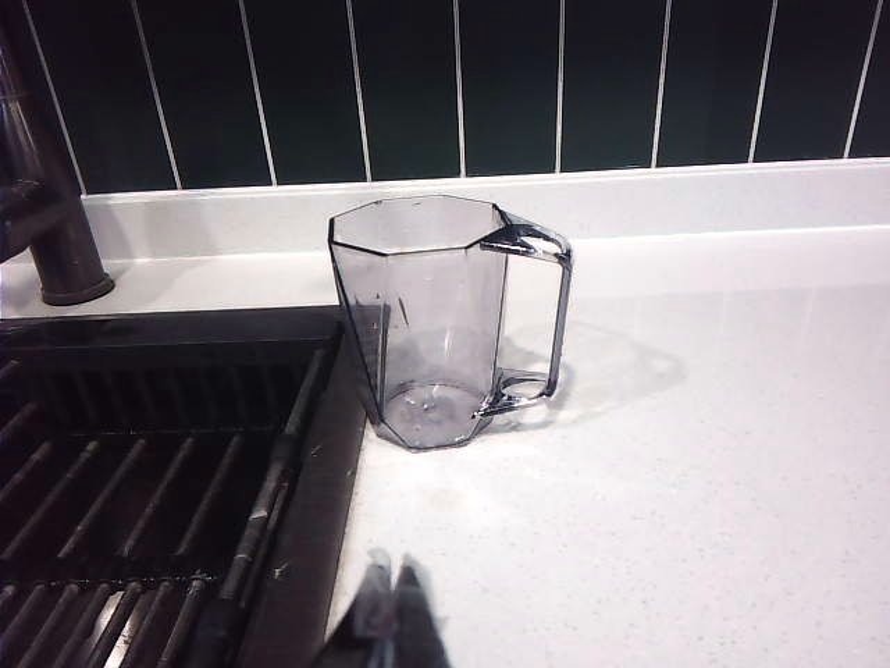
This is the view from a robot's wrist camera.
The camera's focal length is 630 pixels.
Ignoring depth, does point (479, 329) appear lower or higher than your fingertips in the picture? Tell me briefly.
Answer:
Point (479, 329) is higher in the picture.
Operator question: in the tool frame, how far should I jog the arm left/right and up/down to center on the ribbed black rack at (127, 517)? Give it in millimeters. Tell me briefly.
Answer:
You'd move 178 millimeters to the left and 194 millimeters down.
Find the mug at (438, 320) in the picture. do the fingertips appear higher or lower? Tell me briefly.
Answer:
The fingertips are lower in the picture.
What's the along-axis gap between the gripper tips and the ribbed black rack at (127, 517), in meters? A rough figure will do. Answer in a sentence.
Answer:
Along the tool axis, the ribbed black rack at (127, 517) sits beyond the tool tip by 0.18 meters.
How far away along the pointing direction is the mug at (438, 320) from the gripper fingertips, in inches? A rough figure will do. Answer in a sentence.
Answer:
Moving straight along its axis, the tool tip reaches the level of the mug at (438, 320) after 7 inches.
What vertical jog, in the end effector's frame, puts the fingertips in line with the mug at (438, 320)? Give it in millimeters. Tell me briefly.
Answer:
Shift 52 millimeters down.
